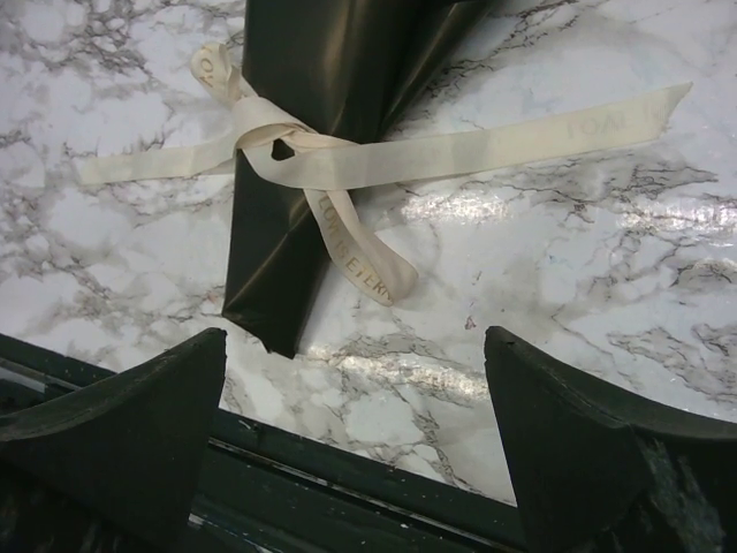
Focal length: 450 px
How far is the surface at 101,77 from me, looking through this camera, in cm?
44.1
distance from the surface at 678,203 to the surface at 424,196, in cm?
14.5
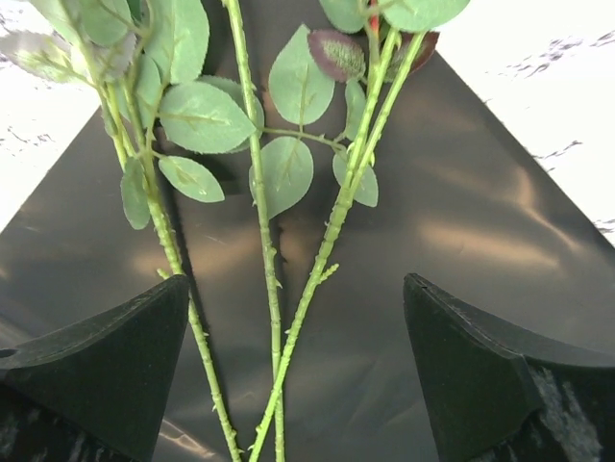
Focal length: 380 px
How far is the surface at 273,18 from me, looking through this camera, in cm?
17.2
distance from the surface at 160,204 to the surface at 64,439, in cm?
12.9
